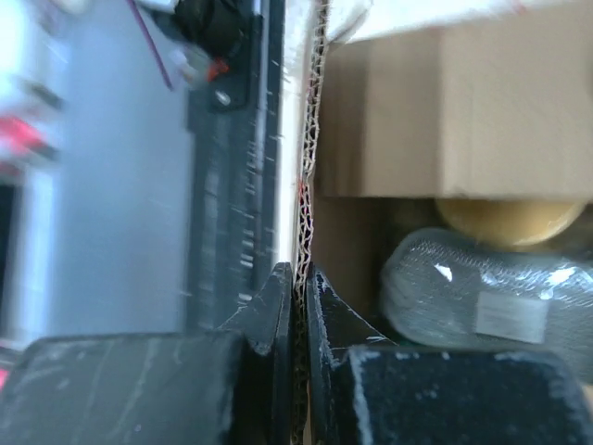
Looking at the image, the label at column 511, row 317 is positioned relative to the box at column 470, row 108 in this vertical direction: down.
to get centred horizontally in the frame, the box at column 470, row 108 needs to go left.
